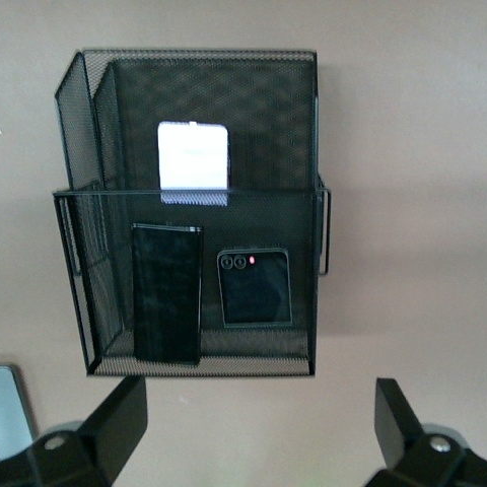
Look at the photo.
lateral correction for the phone at (x=167, y=253): Left 11 centimeters.
EE vertical move in image to aim at the phone at (x=167, y=253): Up.
remaining fingertip advance to the phone at (x=167, y=253): 23 centimeters.
